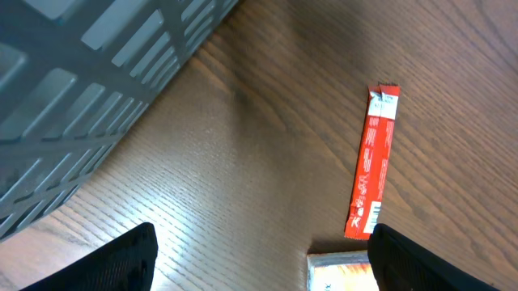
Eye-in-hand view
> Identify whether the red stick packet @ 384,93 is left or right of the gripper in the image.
right
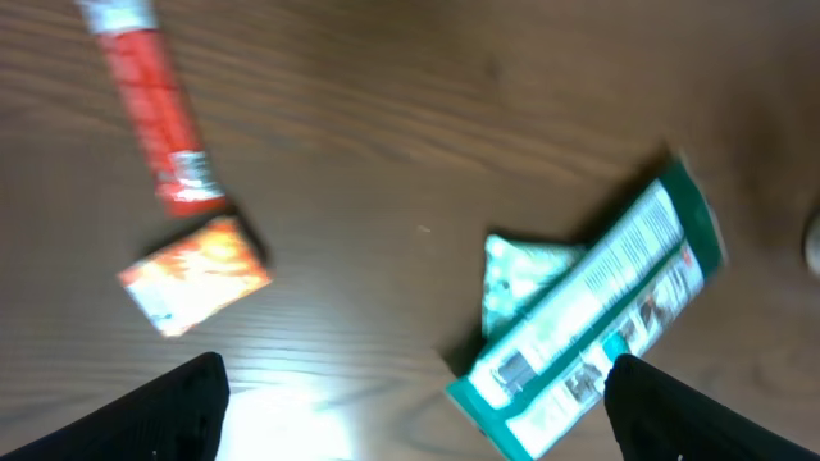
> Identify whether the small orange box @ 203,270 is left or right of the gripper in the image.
left
